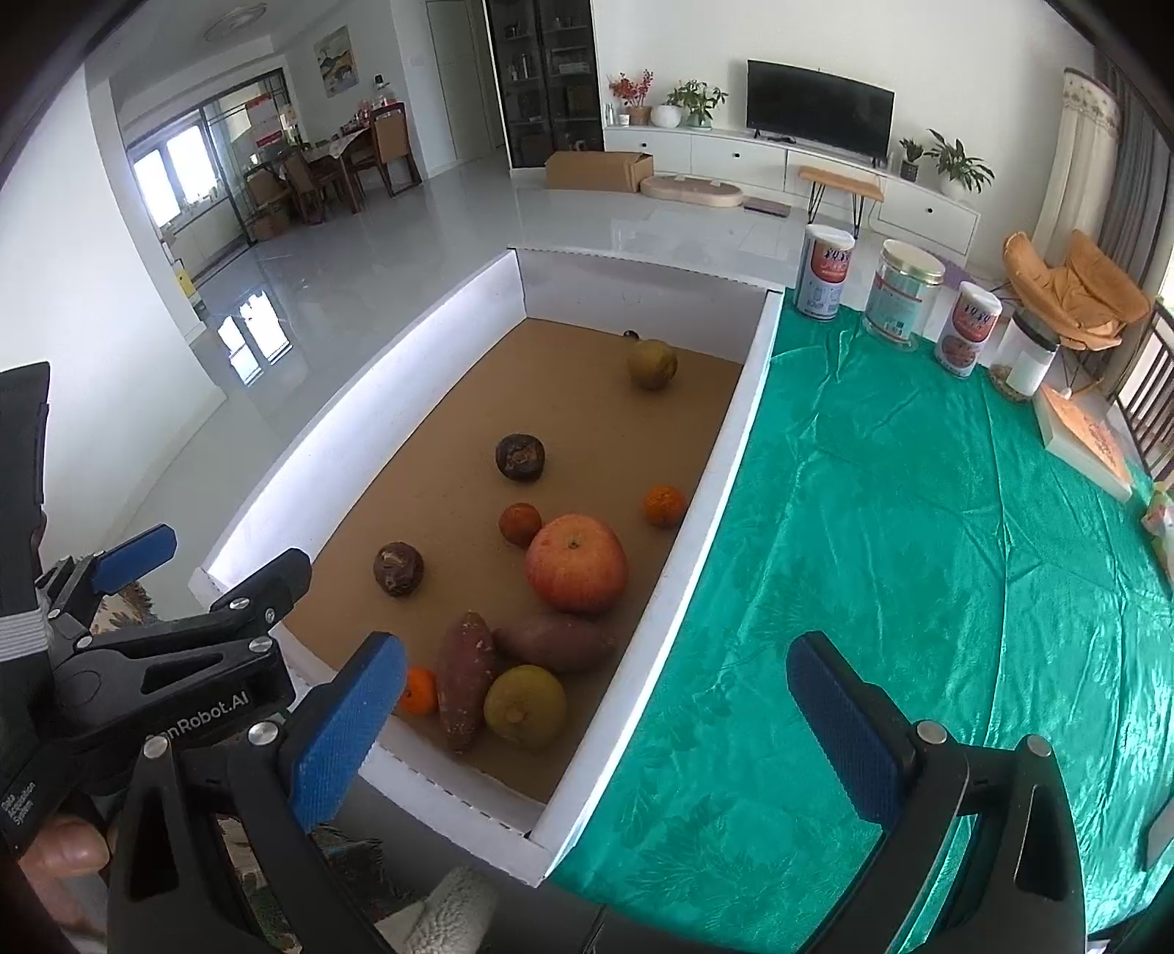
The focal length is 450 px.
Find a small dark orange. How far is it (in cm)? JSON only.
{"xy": [519, 523], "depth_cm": 33.1}
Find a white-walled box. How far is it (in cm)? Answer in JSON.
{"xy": [734, 412], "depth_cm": 27.6}
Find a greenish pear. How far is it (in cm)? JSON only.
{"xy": [525, 707], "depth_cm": 23.4}
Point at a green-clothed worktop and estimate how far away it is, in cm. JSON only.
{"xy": [918, 551], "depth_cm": 31.1}
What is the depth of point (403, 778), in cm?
16.1
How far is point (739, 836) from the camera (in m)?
0.214
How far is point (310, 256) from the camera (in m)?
2.447
